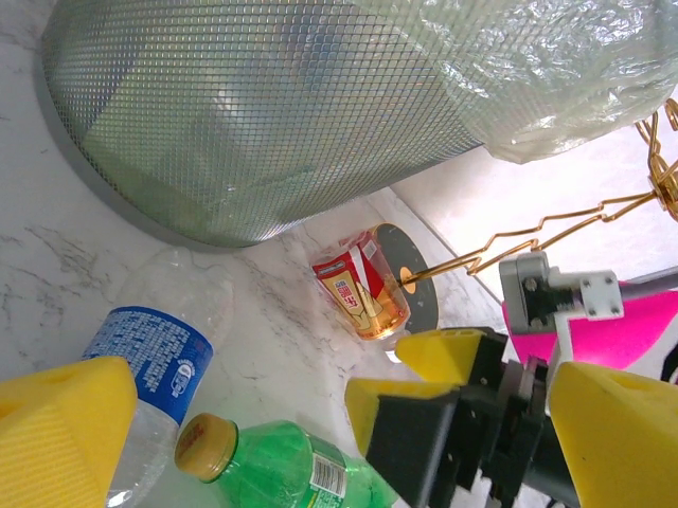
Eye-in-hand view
**By how much should the gripper move forward to bring its tips level with the green bottle located at x=271, y=465? Reply in plain English.**
Moving straight along its axis, the tool tip reaches the level of the green bottle located at x=271, y=465 after 2.7 in.

**What's the sideways correction so the jaws line up with the green bottle located at x=271, y=465? Reply in plain English.**
The horizontal offset in the image from the tool tip to the green bottle located at x=271, y=465 is 1.5 in left.

**State the up/down offset of the green bottle located at x=271, y=465 from the gripper's pointing line in the tool frame. Reply in plain English.**
In the gripper's frame, the green bottle located at x=271, y=465 sits relative to its pointing line, up or down, at 5.4 in down.

